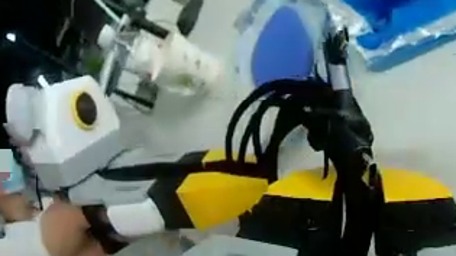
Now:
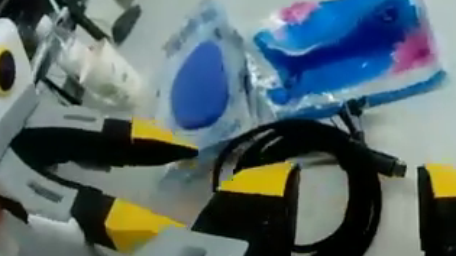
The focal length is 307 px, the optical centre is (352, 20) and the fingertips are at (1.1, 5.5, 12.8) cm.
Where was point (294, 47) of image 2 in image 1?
out of view
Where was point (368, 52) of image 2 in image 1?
out of view
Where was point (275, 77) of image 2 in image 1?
[363, 23]
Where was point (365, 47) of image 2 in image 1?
out of view
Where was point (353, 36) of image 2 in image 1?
out of view
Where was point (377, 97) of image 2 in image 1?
out of view
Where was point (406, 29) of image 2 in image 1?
out of view
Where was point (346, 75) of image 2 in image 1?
[437, 7]
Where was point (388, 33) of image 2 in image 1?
out of view
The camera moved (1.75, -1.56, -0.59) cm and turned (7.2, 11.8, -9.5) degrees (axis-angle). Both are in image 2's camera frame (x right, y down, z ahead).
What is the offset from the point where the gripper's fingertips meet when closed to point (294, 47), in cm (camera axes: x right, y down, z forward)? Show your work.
In image 1: out of view, so can't triangulate
Depth by eye: about 22.3 cm
Right of the camera = (x - centre x) * depth / focal length = (294 - 352) * 22.3 / 307 = -4.2 cm
Down from the camera = (y - centre y) * depth / focal length = (47 - 20) * 22.3 / 307 = 2.0 cm
Offset = (right, down, depth) - fingertips = (-4.2, 2.0, 22.3) - (1.1, 5.5, 12.8) = (-5.3, -3.5, 9.5) cm
Would the fingertips close on that exact spot? no
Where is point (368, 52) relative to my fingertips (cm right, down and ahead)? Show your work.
In image 1: out of view, so can't triangulate
Depth by eye: about 21.3 cm
Right of the camera = (x - centre x) * depth / focal length = (368 - 352) * 21.3 / 307 = 1.1 cm
Down from the camera = (y - centre y) * depth / focal length = (52 - 20) * 21.3 / 307 = 2.2 cm
Offset = (right, down, depth) - fingertips = (1.1, 2.2, 21.3) - (1.1, 5.5, 12.8) = (0.0, -3.3, 8.5) cm
Would the fingertips close on that exact spot? no
